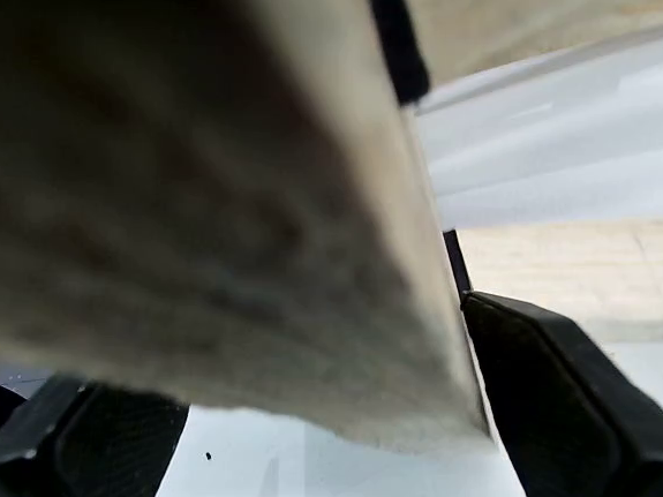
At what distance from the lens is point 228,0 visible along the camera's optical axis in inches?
1.68

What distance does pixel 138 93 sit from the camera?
44mm

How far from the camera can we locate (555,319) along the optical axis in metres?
0.065

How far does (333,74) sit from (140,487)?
81 millimetres

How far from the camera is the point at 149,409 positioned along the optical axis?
7.1 cm

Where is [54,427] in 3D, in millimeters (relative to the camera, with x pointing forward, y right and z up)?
(51, -41, -27)

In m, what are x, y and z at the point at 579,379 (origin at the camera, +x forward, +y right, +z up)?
(0.052, 0.039, -0.021)

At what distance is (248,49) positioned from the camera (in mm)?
45

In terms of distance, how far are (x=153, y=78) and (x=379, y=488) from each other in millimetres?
128

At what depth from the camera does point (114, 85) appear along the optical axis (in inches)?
1.72

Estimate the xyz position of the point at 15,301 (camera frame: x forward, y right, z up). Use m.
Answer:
(0.049, -0.043, -0.007)

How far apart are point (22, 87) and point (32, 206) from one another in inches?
0.55

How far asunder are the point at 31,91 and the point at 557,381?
0.082 m

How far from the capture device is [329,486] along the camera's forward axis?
0.390 ft

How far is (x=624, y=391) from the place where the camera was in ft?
0.166

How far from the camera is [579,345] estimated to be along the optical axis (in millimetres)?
58
